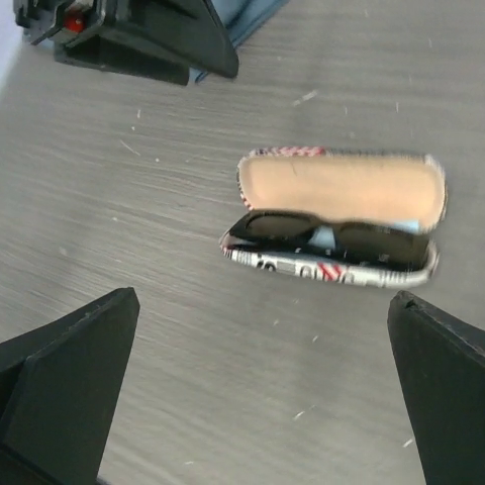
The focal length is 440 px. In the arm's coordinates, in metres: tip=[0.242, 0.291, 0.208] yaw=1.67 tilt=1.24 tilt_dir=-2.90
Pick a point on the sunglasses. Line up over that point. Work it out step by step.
Sunglasses: pixel (375, 244)
Where the gripper would land: (360, 353)
Offset right in the picture ≈ 0.021 m
Offset up in the picture ≈ 0.071 m
Picture right, in the arm's axes = (cos(yaw), sin(yaw)) = (cos(1.67), sin(1.67)) = (-0.099, 0.995)
Picture up, in the arm's axes = (-sin(yaw), cos(yaw)) = (-0.995, -0.099)
Move = offset right · picture right + offset up · picture up = 0.021 · (-0.099, 0.995) + 0.071 · (-0.995, -0.099) = (-0.073, 0.014) m
New position = tip + move = (0.242, 0.291) + (-0.073, 0.014) = (0.169, 0.305) m
Length of the move = √((-0.073)² + 0.014²) = 0.074 m
Already lined up (within 0.02 m)? 0.074 ≥ 0.02, so no
